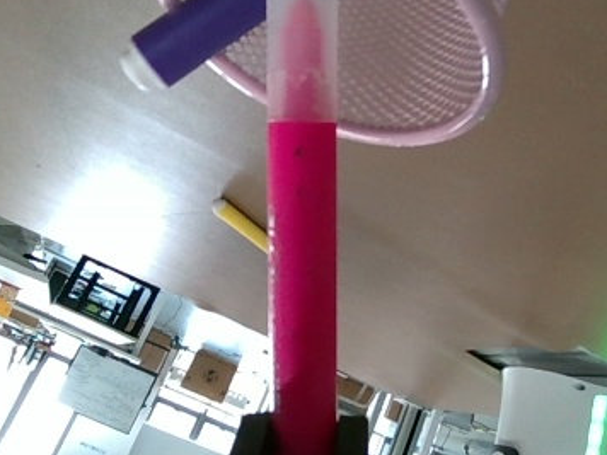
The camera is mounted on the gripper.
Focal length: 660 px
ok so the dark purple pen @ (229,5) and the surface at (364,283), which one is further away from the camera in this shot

surface at (364,283)

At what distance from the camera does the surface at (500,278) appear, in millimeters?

519

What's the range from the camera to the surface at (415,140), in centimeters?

18.0

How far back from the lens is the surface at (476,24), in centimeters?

12.9

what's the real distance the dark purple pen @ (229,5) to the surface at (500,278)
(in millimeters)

412

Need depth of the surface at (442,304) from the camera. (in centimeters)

64.0

